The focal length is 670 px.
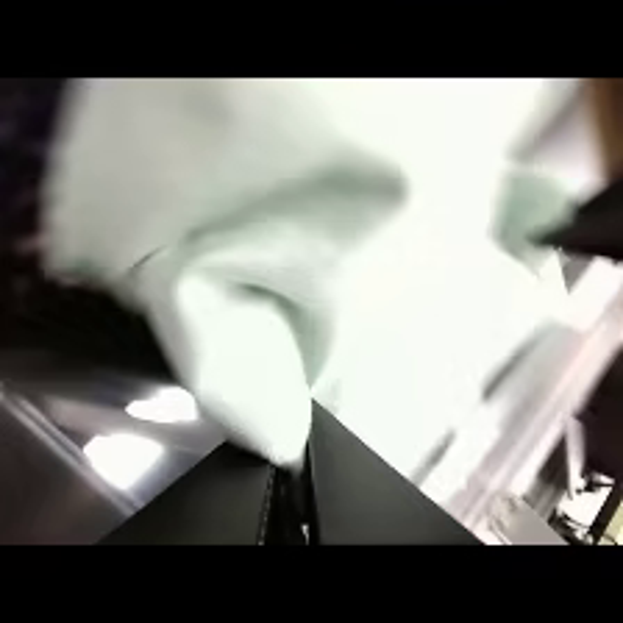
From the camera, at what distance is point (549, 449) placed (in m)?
0.558

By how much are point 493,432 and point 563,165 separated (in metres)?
0.198

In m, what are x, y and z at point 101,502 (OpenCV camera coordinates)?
(-0.065, 0.061, 0.228)

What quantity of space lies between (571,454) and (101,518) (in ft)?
1.636

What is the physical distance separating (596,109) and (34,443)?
38.4cm

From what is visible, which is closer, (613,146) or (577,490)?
(613,146)

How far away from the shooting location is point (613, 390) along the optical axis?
1.888 feet

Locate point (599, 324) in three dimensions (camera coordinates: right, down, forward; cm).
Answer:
(27.1, 0.1, 58.6)

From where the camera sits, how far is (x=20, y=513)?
0.205 meters

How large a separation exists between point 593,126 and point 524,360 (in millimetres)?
166

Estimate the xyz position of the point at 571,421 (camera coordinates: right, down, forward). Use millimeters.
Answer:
(242, 85, 576)

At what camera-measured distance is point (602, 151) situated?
1.466 feet

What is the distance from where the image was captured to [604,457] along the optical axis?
61.8 centimetres

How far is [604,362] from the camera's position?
1.920 ft

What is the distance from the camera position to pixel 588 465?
0.646 meters

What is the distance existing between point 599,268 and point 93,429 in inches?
17.91

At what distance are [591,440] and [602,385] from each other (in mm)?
64

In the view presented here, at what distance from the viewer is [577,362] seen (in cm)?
57.3

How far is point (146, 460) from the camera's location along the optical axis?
23.6 cm
